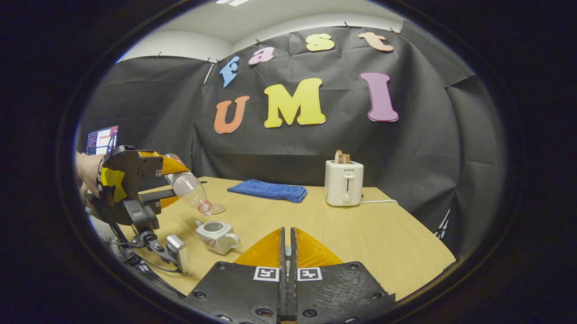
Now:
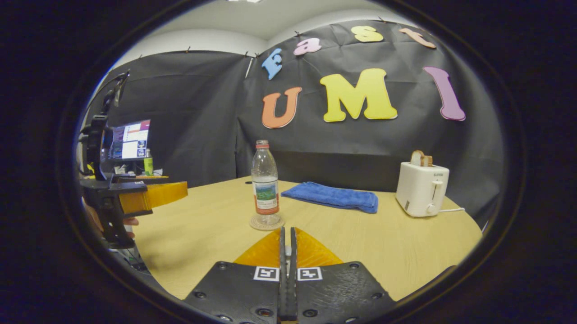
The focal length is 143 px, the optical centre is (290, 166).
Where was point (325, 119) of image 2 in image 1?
[265, 125]
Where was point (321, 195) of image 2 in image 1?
[258, 190]
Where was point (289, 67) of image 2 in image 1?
[242, 76]
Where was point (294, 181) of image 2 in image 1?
[239, 179]
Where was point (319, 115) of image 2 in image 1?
[261, 122]
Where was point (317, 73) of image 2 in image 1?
[263, 82]
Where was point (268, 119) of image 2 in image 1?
[219, 124]
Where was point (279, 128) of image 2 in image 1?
[227, 134]
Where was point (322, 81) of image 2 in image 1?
[265, 91]
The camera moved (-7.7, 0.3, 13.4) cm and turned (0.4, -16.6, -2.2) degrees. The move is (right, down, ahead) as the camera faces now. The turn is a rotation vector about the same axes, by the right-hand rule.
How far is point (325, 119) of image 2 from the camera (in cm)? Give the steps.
Match in image 1: (265, 125)
Lens distortion: too large to triangulate
Estimated depth ≈ 64.3 cm
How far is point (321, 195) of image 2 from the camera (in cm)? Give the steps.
Match in image 1: (258, 190)
Lens distortion: too large to triangulate
Estimated depth ≈ 49.3 cm
